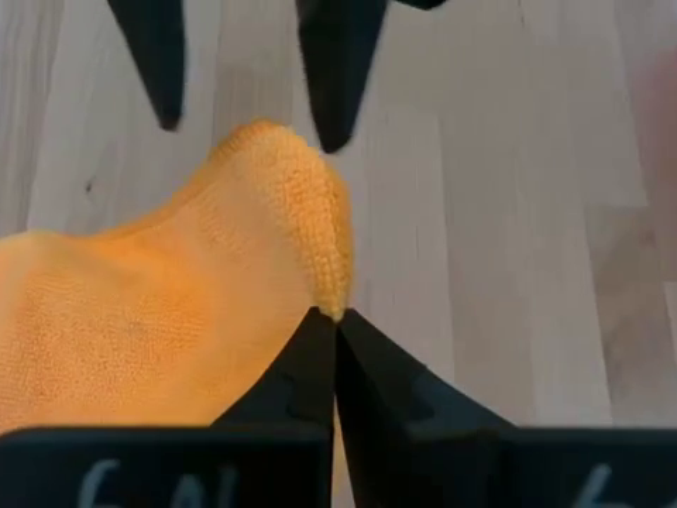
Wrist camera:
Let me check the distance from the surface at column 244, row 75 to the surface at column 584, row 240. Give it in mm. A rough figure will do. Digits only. 235
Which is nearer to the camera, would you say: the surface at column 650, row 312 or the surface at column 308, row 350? surface at column 308, row 350
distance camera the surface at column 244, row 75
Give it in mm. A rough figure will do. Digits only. 278
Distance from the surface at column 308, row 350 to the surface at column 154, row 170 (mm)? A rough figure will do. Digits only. 210
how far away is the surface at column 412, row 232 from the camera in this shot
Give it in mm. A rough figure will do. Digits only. 276
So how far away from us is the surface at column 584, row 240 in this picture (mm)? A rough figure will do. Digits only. 299
